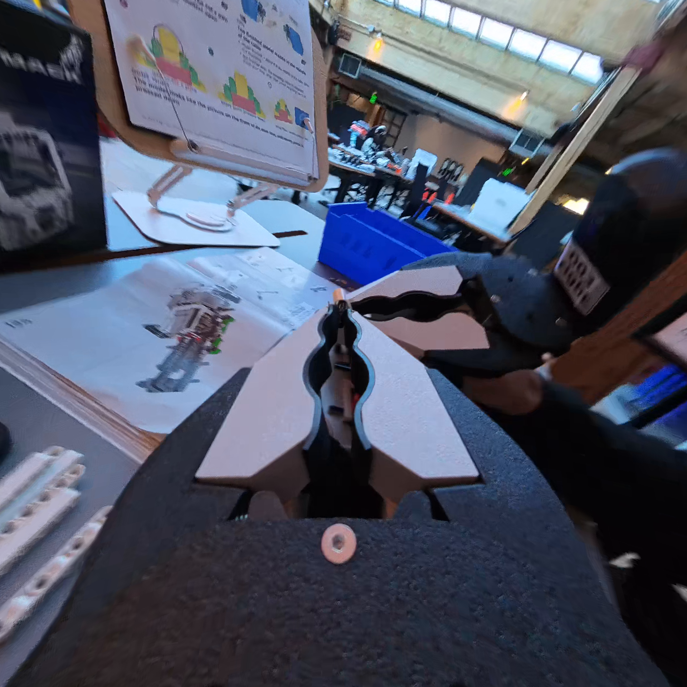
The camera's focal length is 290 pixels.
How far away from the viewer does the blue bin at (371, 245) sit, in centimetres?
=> Looks like 50.3cm.
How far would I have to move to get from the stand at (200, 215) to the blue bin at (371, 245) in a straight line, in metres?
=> About 0.295m, straight-line.
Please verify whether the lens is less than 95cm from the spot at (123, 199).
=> Yes
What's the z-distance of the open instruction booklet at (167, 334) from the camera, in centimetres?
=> It's about 27.0cm away.
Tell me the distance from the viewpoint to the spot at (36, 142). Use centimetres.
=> Maybe 24.1cm.
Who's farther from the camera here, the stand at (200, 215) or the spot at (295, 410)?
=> Probably the stand at (200, 215).
